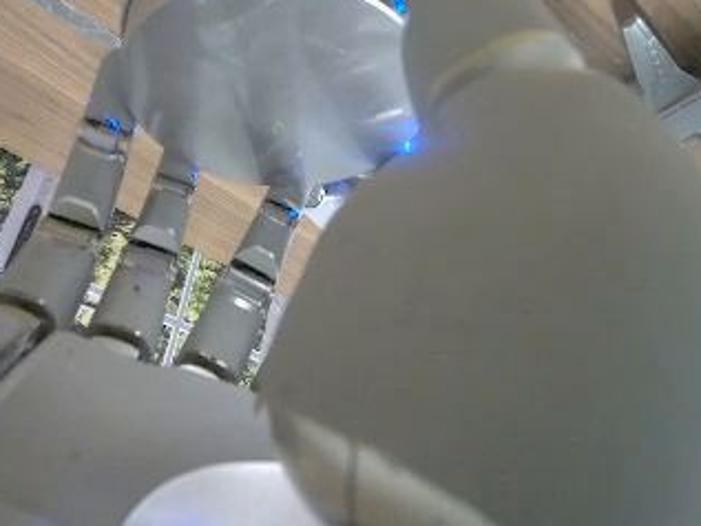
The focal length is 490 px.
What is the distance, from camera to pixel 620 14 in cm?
25.4

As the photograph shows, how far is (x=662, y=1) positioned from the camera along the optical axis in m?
0.246

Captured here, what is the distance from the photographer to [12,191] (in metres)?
0.461

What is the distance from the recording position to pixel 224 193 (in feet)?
1.477

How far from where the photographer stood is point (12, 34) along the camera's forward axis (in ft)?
1.032

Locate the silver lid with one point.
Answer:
(268, 32)
